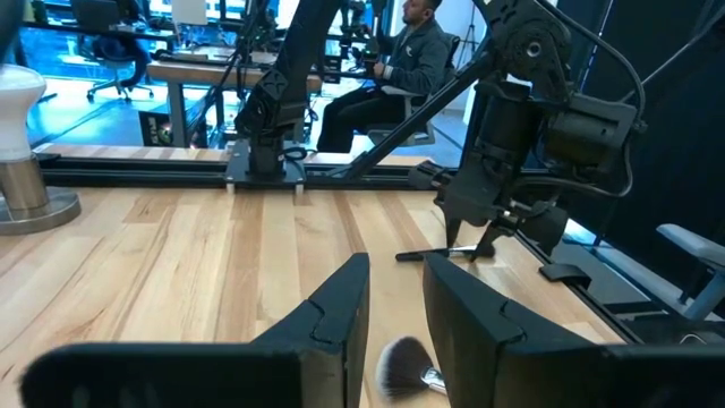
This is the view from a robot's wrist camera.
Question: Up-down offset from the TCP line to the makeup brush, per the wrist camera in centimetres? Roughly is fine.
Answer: down by 17cm

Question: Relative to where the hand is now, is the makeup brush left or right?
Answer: right

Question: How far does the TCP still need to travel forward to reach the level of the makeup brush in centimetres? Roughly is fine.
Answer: about 14cm

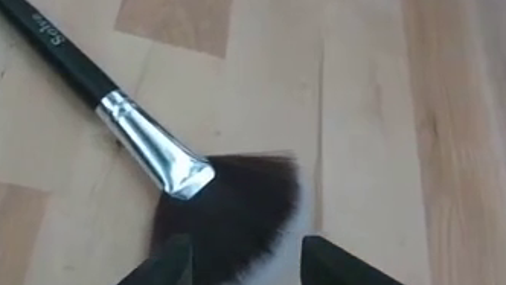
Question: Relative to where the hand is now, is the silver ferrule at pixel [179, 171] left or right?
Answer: left

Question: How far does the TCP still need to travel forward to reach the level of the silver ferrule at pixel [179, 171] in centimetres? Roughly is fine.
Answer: about 6cm

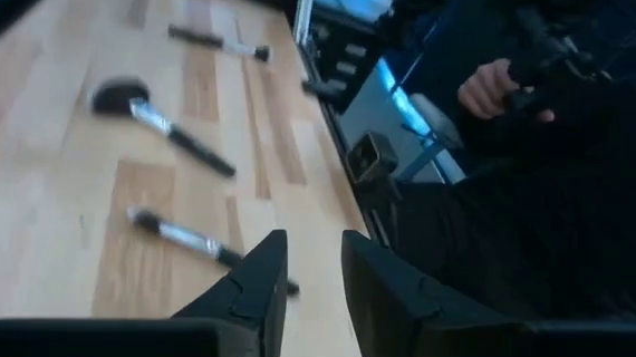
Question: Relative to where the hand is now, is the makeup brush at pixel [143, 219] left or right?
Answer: left

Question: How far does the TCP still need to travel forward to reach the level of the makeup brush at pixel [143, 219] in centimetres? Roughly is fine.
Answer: about 14cm

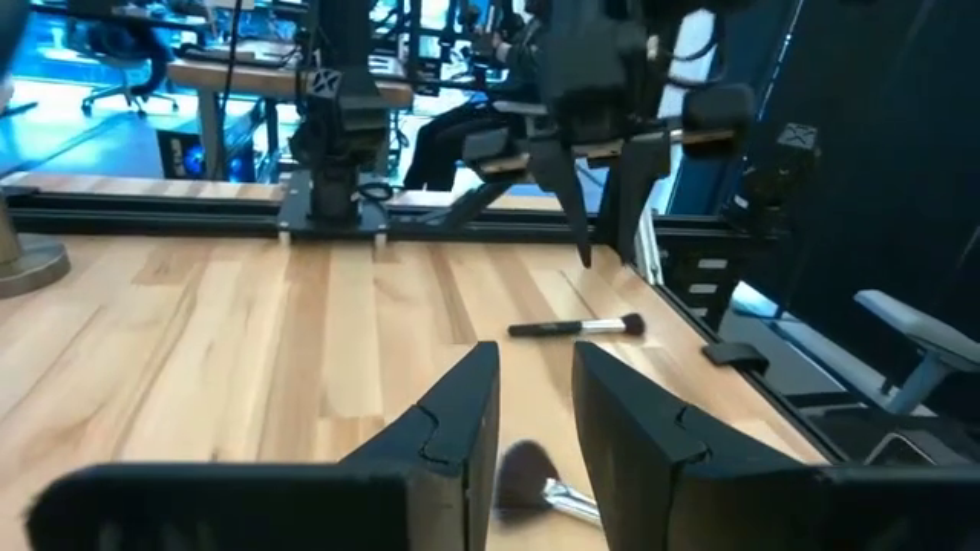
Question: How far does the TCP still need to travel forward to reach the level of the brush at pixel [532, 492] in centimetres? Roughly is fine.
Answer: about 14cm

